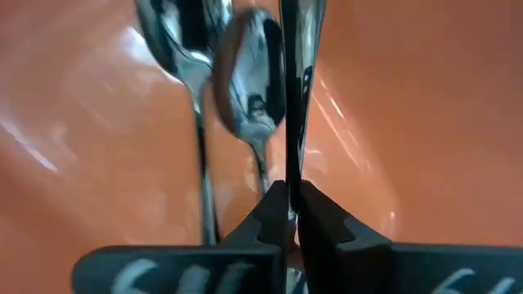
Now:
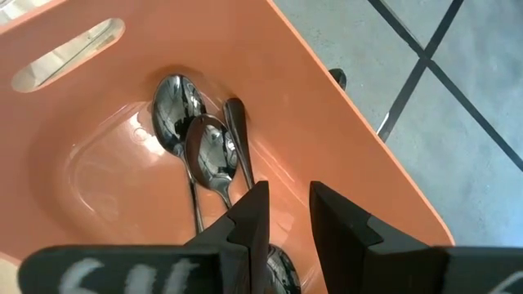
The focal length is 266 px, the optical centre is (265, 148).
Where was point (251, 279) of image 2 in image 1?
on the gripper
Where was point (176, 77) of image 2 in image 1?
out of view
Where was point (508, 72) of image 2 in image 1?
out of view
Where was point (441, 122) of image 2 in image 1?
hidden
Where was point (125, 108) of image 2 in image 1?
out of view
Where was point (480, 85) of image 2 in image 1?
out of view
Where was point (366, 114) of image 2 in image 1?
hidden
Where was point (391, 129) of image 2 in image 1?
hidden
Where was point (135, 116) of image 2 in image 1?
out of view
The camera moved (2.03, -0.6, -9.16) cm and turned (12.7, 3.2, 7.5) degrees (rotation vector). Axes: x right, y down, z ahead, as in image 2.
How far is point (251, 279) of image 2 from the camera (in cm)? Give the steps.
Same point in image 1: it moves with the camera, so can't triangulate
Depth: about 6.5 cm
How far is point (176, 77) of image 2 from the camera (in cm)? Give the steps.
Same point in image 1: out of view, so can't triangulate
Depth: about 20.4 cm
